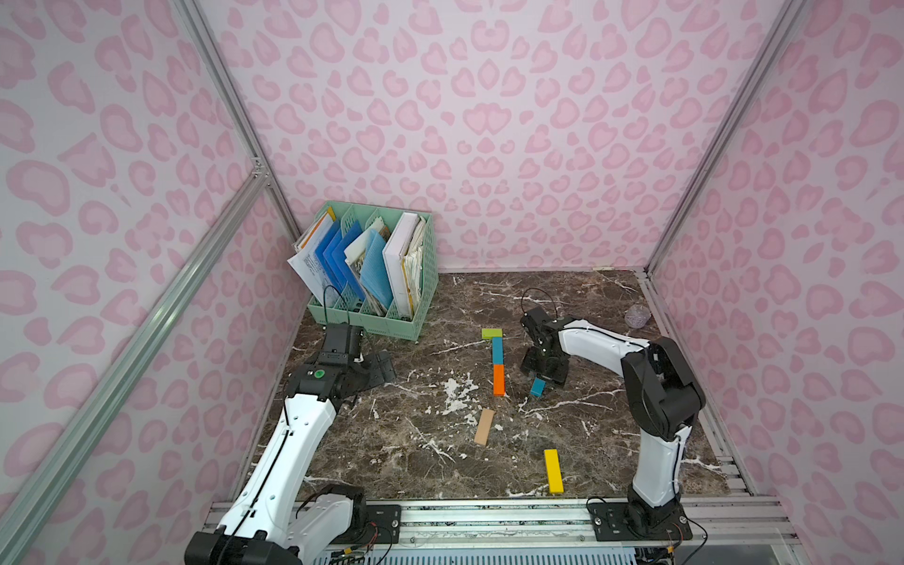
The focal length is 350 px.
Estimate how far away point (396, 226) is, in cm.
97.3
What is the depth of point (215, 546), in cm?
37.6
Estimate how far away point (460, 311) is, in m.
1.127
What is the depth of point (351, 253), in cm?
93.6
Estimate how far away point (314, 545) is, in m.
0.520
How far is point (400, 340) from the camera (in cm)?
105.8
